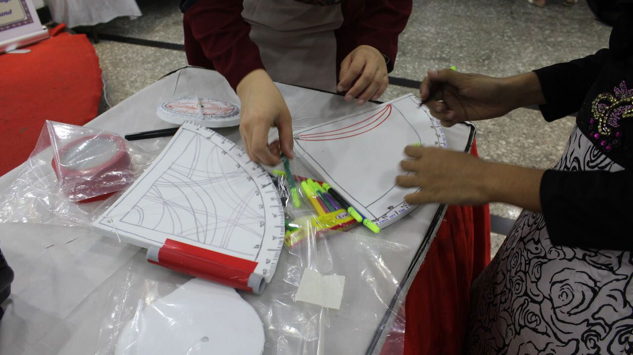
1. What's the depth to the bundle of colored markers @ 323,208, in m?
Somewhere near 0.804 meters.
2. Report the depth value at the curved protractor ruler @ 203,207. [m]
The curved protractor ruler @ 203,207 sits about 0.781 meters away.
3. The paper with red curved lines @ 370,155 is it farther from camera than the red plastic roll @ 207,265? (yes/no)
Yes
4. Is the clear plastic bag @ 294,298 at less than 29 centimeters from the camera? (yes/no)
No
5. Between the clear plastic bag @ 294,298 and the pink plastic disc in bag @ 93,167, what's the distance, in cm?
About 45.9 centimeters.
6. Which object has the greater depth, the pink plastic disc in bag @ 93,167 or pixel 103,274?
Probably the pink plastic disc in bag @ 93,167.
